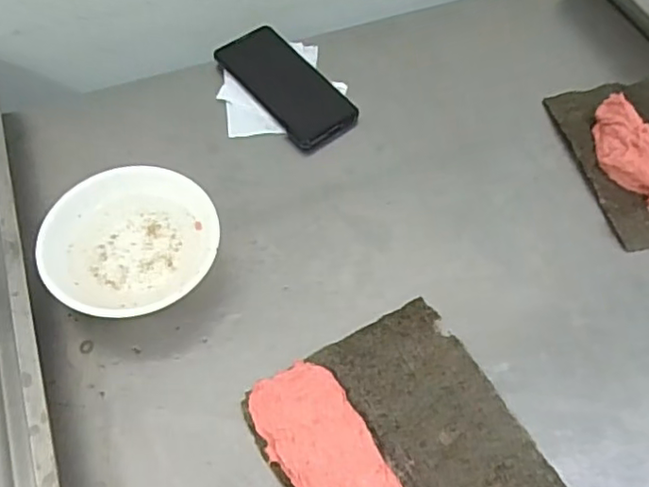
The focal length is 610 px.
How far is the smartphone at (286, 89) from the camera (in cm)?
66.1
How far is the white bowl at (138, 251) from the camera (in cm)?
53.4
